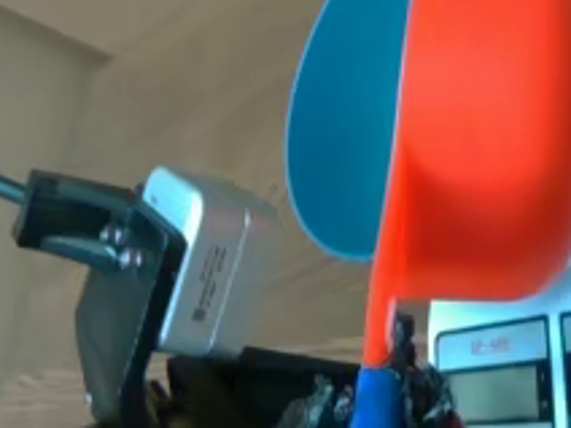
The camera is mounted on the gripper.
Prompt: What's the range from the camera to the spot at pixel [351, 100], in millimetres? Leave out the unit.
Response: 417

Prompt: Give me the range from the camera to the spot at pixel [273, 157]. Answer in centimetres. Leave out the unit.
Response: 64.0

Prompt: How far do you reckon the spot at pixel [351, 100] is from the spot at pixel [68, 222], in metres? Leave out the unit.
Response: 0.203

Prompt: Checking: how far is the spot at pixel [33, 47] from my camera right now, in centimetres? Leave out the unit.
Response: 101.8

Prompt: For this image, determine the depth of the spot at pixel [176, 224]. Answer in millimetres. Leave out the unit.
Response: 229

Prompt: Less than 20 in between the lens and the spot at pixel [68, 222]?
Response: yes

